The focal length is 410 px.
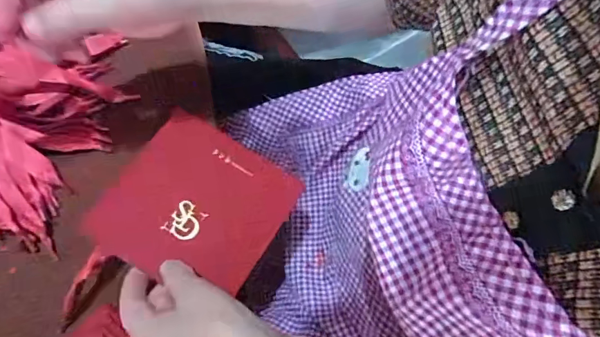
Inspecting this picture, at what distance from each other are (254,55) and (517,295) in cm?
37.3

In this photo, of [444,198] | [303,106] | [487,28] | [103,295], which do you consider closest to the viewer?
[487,28]

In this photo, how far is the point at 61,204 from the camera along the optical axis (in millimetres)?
382

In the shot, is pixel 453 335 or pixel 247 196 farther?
pixel 247 196

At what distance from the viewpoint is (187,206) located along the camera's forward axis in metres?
0.356

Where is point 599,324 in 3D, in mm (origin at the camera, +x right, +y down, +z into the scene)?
(116, 60, 160)

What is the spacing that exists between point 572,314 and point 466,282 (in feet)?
0.155

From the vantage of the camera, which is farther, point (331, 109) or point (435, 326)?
point (331, 109)

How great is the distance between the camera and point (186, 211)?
353 mm

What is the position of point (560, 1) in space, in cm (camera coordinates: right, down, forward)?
(11.4, -7.3, 18.2)

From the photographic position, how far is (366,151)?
398mm

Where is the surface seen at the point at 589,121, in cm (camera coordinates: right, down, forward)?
(12.2, -2.0, 17.5)

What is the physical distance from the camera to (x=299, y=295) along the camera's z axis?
427mm

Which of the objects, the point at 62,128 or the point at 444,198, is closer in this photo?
the point at 444,198

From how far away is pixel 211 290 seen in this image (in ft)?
0.949

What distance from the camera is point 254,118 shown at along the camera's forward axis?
0.451 m

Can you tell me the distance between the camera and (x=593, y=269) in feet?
0.563

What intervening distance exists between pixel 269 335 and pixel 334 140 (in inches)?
8.81

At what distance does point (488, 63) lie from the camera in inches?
8.95

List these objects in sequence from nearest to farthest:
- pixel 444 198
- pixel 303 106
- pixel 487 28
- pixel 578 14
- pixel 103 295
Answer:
1. pixel 578 14
2. pixel 487 28
3. pixel 444 198
4. pixel 103 295
5. pixel 303 106

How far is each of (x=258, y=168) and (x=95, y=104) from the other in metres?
0.169

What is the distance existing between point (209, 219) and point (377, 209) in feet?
0.551

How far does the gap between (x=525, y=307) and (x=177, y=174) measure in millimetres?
282
